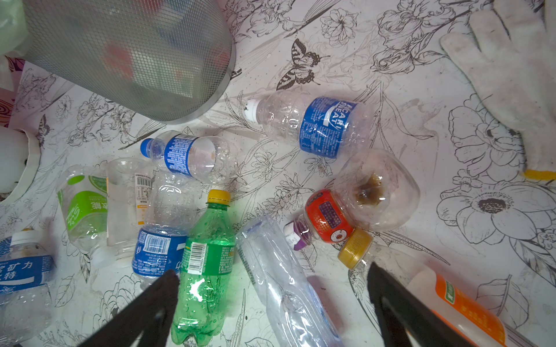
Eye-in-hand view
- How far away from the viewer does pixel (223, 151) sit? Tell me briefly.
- 26.0 centimeters, roughly.
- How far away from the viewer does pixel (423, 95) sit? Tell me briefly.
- 24.9 centimeters, roughly.
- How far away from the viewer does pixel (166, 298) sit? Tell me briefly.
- 8.6 centimeters, roughly.
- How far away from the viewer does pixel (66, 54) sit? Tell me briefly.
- 18.2 centimeters, roughly.
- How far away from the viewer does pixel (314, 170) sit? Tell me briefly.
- 26.8 centimeters, roughly.
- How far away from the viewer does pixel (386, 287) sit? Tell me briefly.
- 8.2 centimeters, roughly.
